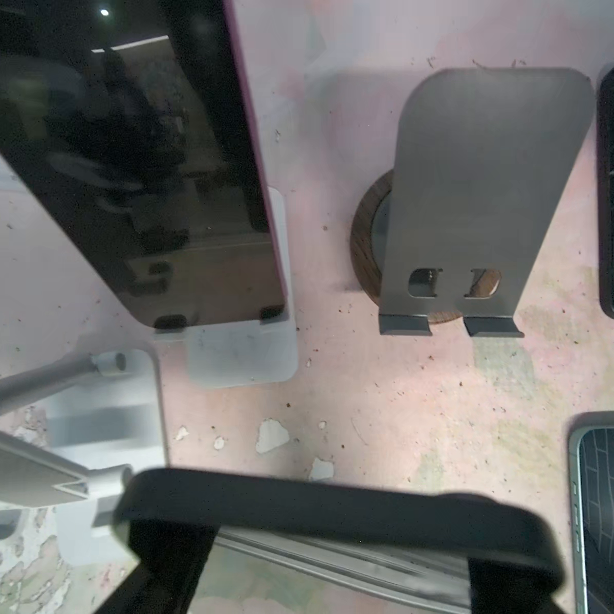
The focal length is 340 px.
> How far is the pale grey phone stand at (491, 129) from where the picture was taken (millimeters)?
Roughly 120 mm from the viewpoint.
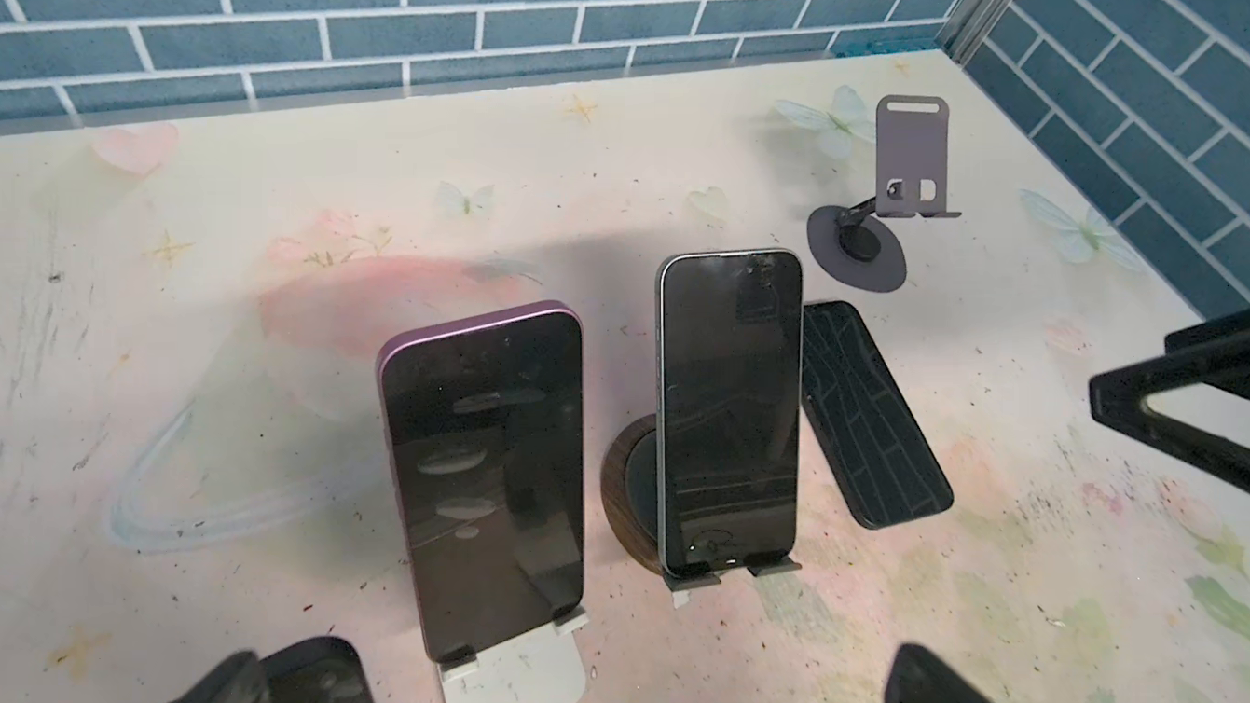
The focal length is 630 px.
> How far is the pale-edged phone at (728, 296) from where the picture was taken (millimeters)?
Roughly 283 mm from the viewpoint.
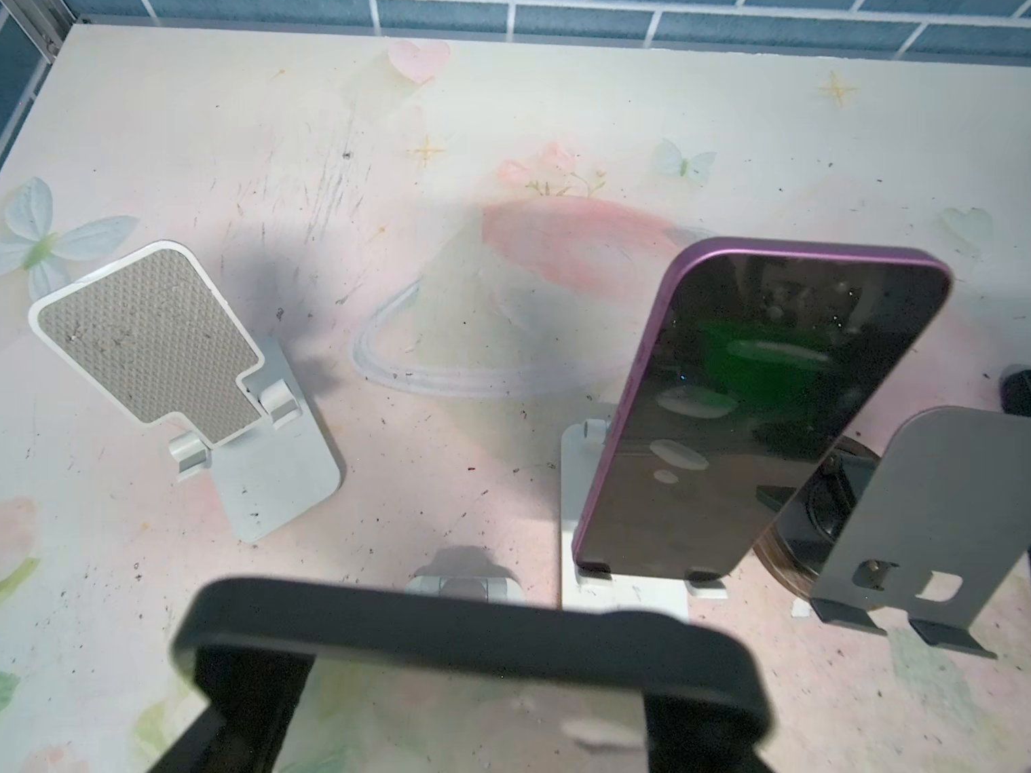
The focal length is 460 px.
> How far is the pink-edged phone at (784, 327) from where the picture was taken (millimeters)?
Roughly 123 mm from the viewpoint.
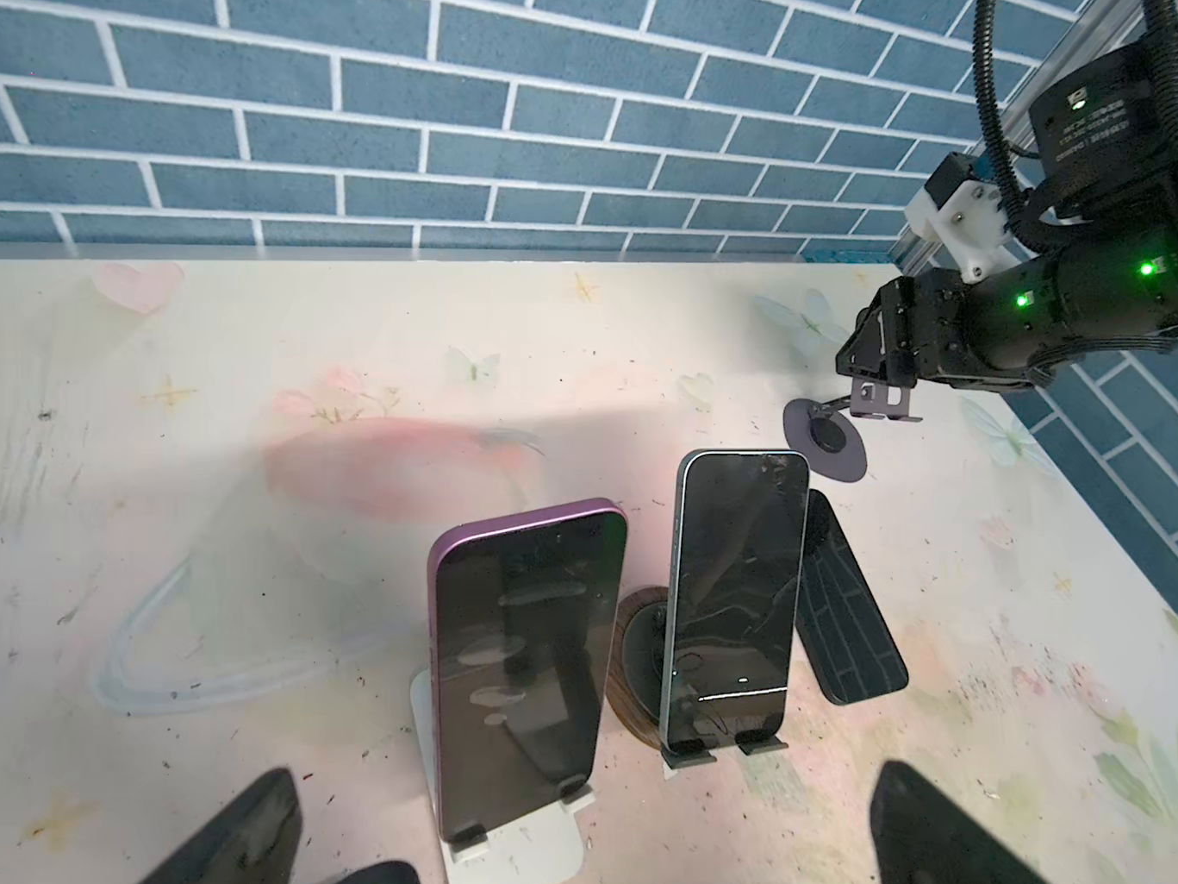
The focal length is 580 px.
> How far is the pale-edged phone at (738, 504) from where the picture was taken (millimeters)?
Roughly 277 mm from the viewpoint.
